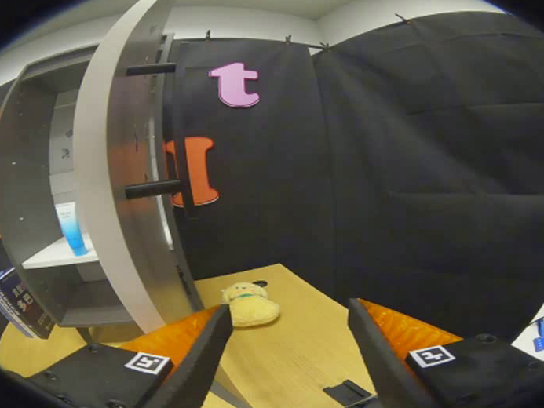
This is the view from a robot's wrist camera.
[INFO] sensor-to-blue-and-white tube at x=71, y=230 distance (centimetres): 40.8
[INFO] sensor-to-point x=64, y=216 distance (centimetres): 39.7
[INFO] sensor-to-point x=166, y=364 distance (centimetres): 7.0
